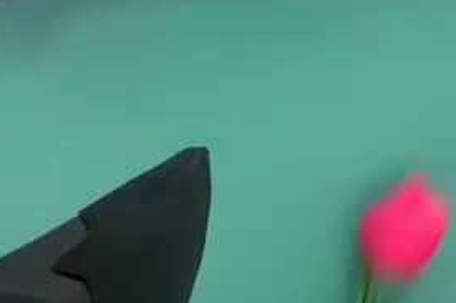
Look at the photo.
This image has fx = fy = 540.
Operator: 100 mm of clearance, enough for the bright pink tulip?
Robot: Yes.
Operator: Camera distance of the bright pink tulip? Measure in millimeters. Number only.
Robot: 257
